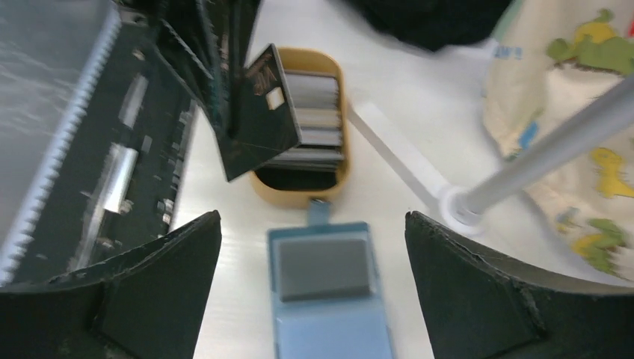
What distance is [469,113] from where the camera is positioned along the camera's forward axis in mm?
431

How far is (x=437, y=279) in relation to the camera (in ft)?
0.359

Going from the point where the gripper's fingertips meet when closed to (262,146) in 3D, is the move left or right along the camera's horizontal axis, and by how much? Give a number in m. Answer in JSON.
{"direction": "left", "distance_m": 0.028}

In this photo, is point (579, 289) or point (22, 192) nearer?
point (579, 289)

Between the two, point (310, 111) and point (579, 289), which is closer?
point (579, 289)

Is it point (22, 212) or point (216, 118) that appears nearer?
point (216, 118)

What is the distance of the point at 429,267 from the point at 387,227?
225 mm

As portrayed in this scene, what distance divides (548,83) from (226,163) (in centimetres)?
31.1

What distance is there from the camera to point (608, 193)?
284 mm

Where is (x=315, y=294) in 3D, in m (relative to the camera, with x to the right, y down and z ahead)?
(0.000, 0.102, 0.290)

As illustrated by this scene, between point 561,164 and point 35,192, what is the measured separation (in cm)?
44.1

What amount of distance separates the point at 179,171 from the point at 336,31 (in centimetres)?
29.8

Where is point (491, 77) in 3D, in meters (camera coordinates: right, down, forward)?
(0.202, -0.118, 0.368)

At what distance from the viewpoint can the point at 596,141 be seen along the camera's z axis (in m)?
0.196

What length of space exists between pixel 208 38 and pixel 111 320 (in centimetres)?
15.4

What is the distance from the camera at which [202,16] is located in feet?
0.567

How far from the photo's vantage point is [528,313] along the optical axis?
2.49 inches

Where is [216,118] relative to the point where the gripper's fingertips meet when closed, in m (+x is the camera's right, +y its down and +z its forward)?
(-0.060, -0.055, 0.052)

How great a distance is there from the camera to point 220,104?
0.637 feet

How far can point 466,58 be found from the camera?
1.578ft

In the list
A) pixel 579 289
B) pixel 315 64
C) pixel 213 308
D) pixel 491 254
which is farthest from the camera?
pixel 315 64

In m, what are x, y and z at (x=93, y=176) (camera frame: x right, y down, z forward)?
(-0.218, -0.004, 0.316)

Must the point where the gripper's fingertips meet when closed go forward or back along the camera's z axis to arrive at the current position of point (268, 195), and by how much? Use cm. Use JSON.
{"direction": "forward", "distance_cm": 15.8}

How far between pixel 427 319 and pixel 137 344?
9.6 cm

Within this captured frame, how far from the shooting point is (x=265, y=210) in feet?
1.079

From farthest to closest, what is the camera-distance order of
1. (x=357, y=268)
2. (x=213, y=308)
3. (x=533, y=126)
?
(x=533, y=126) > (x=357, y=268) > (x=213, y=308)

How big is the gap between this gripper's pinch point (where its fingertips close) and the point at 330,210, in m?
0.191
